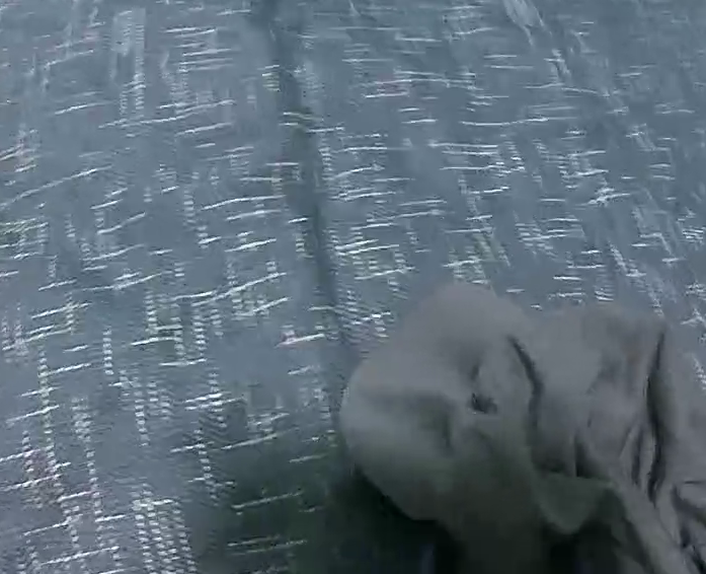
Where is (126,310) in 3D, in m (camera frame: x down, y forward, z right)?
(0.004, 0.143, -0.055)

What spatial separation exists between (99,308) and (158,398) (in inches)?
1.08

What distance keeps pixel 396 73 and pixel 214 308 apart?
0.10m

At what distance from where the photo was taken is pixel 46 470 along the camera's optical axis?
12.4 cm

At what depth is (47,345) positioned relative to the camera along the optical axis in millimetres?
137

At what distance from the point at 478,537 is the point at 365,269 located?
71 millimetres

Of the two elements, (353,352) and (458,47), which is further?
(458,47)

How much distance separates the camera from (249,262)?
0.15 metres

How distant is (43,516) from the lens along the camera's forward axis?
120 millimetres

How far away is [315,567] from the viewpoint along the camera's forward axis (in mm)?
122

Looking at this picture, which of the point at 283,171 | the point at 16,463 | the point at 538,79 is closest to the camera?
the point at 16,463

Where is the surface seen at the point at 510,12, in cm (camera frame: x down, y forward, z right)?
(-10.6, 21.5, 5.4)

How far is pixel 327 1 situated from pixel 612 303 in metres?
0.14

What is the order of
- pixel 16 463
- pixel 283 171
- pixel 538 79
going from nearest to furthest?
pixel 16 463 → pixel 283 171 → pixel 538 79

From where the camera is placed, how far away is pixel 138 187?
15.9 centimetres

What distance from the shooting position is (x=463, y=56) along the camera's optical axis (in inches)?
7.82

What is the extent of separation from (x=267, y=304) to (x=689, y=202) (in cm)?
13.8

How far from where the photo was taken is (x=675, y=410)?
0.424 feet

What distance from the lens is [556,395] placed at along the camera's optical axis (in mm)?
121

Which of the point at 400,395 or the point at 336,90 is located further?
the point at 336,90

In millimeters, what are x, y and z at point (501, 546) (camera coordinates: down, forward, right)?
(51, 112, 28)

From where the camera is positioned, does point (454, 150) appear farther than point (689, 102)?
No

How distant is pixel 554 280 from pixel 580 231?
20mm
